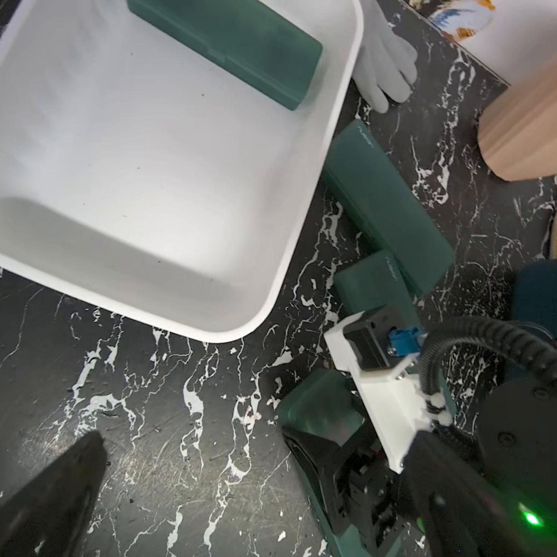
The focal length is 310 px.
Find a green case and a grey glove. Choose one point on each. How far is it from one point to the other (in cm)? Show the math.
Green case: at (359, 175), depth ≈ 34.1 cm
Grey glove: at (385, 72), depth ≈ 37.1 cm
Offset across the image ≈ 13.0 cm
Depth offset = 37.1 − 34.1 = 3.0 cm
Total distance = √(offset across the image² + depth offset²) = √(13.0² + 3.0²) = 13.3 cm
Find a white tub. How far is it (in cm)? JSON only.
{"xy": [125, 177], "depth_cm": 29.4}
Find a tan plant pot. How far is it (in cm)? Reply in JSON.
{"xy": [539, 134], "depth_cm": 34.5}
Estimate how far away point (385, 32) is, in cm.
36.8
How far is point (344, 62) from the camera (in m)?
0.297
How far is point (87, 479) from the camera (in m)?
0.089
